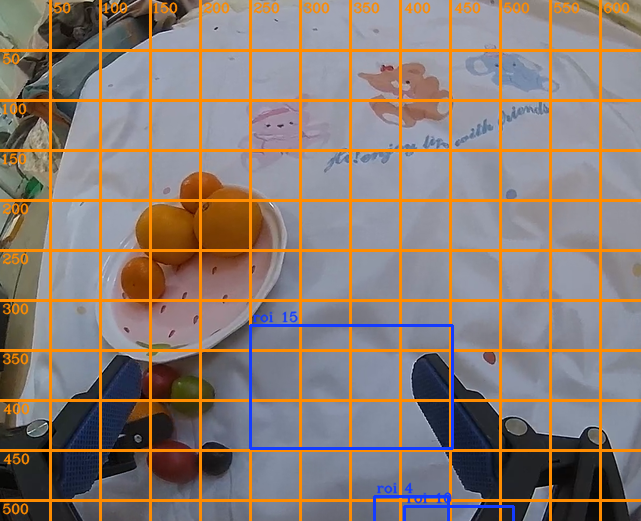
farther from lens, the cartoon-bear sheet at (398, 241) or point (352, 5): point (352, 5)
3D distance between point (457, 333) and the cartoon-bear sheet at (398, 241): 0.086 m
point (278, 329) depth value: 0.235 m
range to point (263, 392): 0.215 m
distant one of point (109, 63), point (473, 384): point (109, 63)
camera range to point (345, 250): 0.262 m
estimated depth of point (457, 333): 0.201 m
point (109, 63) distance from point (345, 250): 0.700 m
